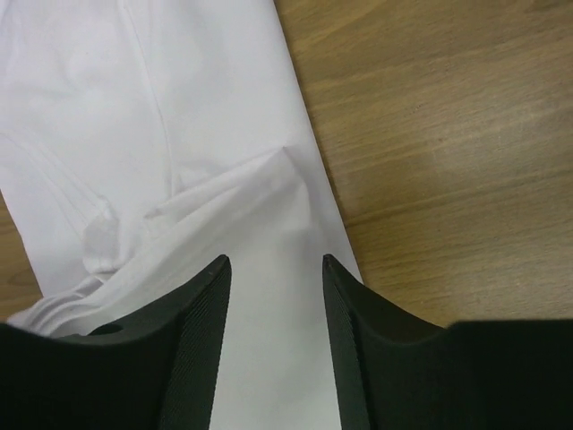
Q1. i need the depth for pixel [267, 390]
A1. approximately 221 mm

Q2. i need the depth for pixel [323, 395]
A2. approximately 211 mm

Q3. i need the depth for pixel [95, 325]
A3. approximately 235 mm

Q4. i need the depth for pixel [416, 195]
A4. approximately 181 mm

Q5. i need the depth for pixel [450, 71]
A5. approximately 169 mm

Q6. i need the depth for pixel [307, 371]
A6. approximately 213 mm

